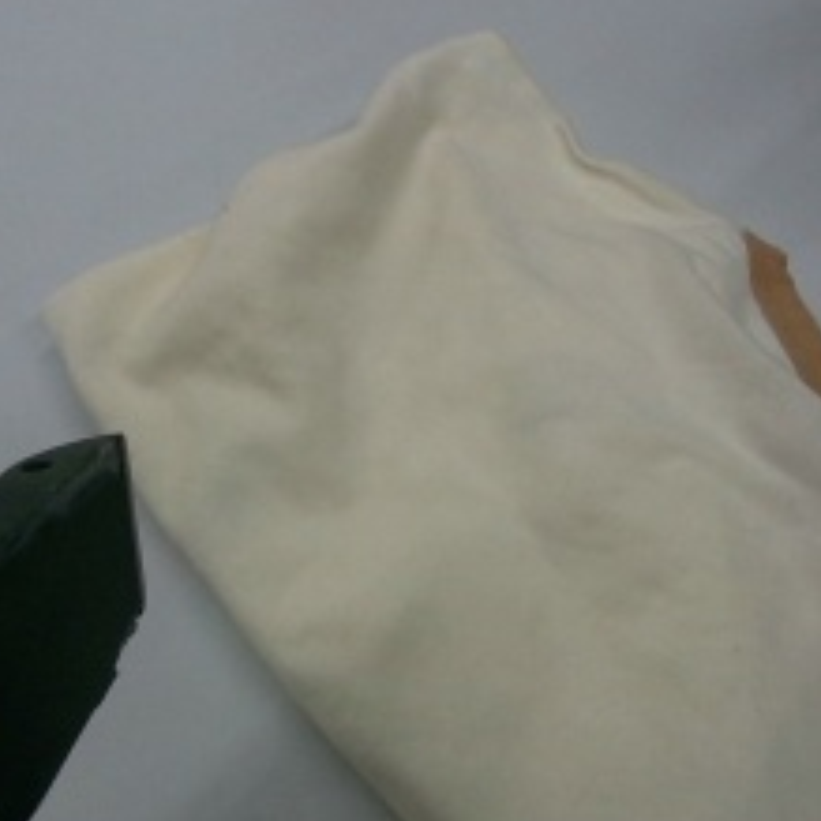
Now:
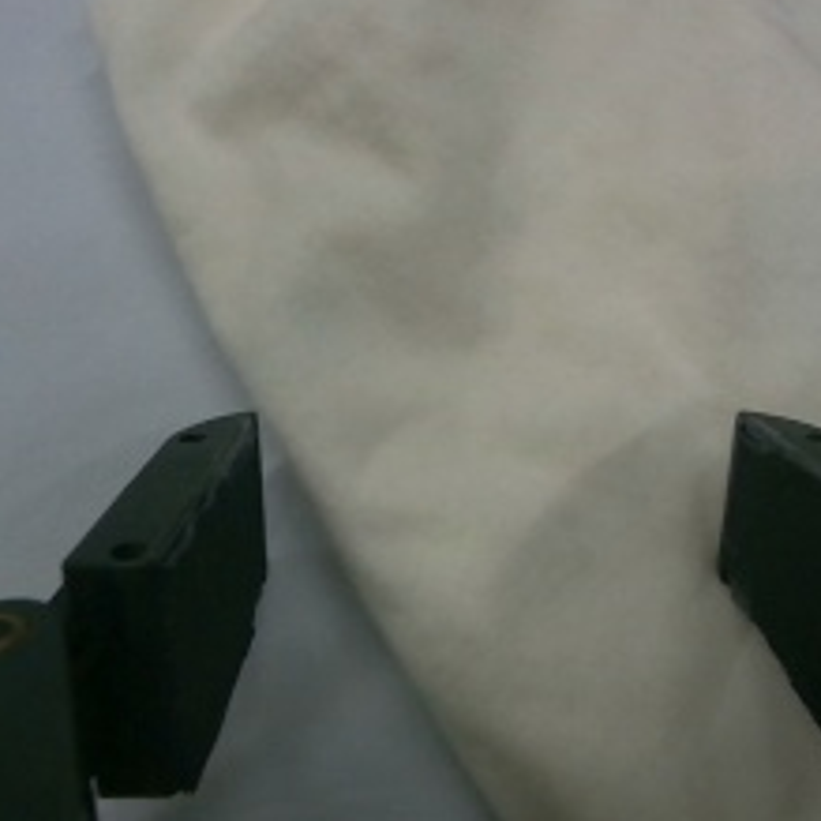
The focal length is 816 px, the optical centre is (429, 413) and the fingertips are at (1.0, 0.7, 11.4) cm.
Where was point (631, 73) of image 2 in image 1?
[430, 301]
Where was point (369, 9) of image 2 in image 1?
[244, 295]
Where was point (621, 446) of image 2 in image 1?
[457, 550]
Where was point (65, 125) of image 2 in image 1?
[30, 390]
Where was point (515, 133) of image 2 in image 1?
[354, 358]
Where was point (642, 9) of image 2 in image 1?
[432, 256]
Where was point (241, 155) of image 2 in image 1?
[167, 399]
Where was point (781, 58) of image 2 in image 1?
[522, 281]
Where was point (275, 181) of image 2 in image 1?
[194, 414]
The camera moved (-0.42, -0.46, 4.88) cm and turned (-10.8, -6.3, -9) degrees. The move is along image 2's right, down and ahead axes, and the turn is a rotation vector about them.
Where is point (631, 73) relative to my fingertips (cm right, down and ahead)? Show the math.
Match in image 1: (430, 301)
Lens distortion: small
Corrected for the turn = (430, 301) rotated by (10.8, 6.3, 9) degrees = (553, 146)
Parallax in x = 553 - 631 = -78 px
Pixels from centre = 553 - 429 = 124 px
Depth = (focal length * move right - pixels from centre * move ahead) / parallax = (816 * (-0.42) - 124 * 4.88) / (-78) = (-342.72 - 605.12) / (-78) = -947.84 / (-78) = 12.2 cm
Right of the camera = (x - centre x) * depth / focal length = (631 - 429) * 12.2 / 816 = 3.0 cm
Down from the camera = (y - centre y) * depth / focal length = (73 - 413) * 12.2 / 816 = -5.1 cm
Offset = (right, down, depth) - fingertips = (3.0, -5.1, 12.2) - (1.0, 0.7, 11.4) = (2.0, -5.8, 0.8) cm
Between the fingers? no
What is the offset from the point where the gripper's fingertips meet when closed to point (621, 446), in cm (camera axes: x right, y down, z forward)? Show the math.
Match in image 1: (457, 550)
Lens distortion: small
Corrected for the turn = (457, 550) rotated by (10.8, 6.3, 9) degrees = (537, 406)
Parallax in x = 537 - 621 = -84 px
Pixels from centre = 537 - 429 = 108 px
Depth = (focal length * move right - pixels from centre * move ahead) / parallax = (816 * (-0.42) - 108 * 4.88) / (-84) = (-342.72 - 527.04) / (-84) = -869.76 / (-84) = 10.4 cm
Right of the camera = (x - centre x) * depth / focal length = (621 - 429) * 10.4 / 816 = 2.4 cm
Down from the camera = (y - centre y) * depth / focal length = (446 - 413) * 10.4 / 816 = 0.4 cm
Offset = (right, down, depth) - fingertips = (2.4, 0.4, 10.4) - (1.0, 0.7, 11.4) = (1.4, -0.3, -1.0) cm
Between the fingers? yes
